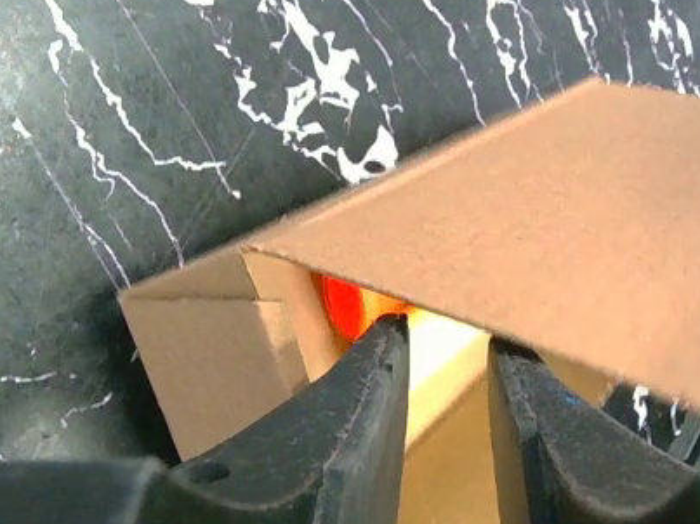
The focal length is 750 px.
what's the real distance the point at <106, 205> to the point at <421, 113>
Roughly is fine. 123 mm
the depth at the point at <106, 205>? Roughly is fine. 198 mm
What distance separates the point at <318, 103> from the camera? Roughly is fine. 243 mm
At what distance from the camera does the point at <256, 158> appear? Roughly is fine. 228 mm
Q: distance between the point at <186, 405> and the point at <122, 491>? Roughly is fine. 155 mm
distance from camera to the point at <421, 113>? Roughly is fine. 275 mm
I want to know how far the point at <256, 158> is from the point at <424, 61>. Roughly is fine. 86 mm
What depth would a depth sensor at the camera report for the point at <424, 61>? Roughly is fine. 277 mm
